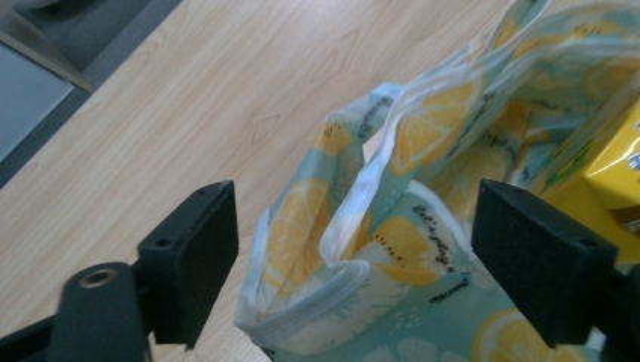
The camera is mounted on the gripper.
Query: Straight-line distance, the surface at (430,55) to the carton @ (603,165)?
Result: 171 millimetres
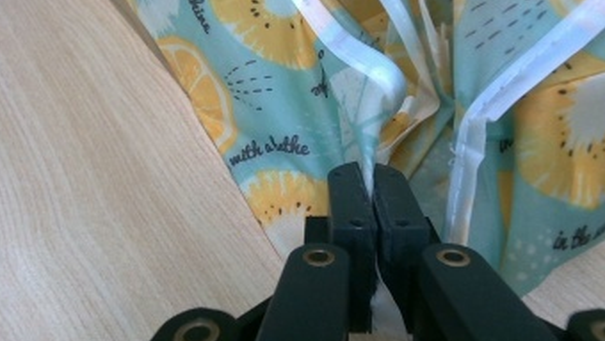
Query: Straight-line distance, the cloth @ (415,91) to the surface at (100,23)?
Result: 130 millimetres
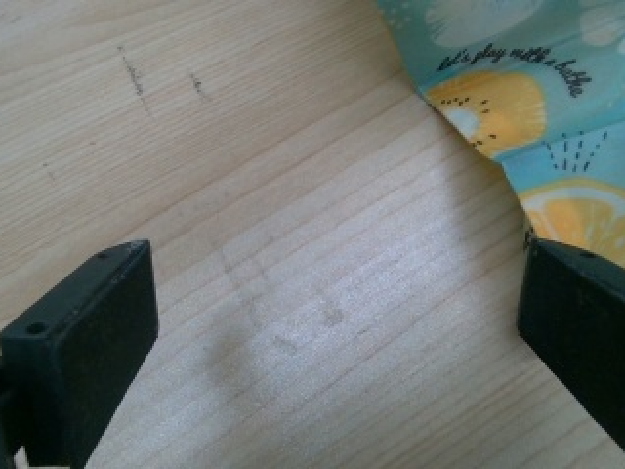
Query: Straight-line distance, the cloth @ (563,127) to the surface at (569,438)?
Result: 86 millimetres
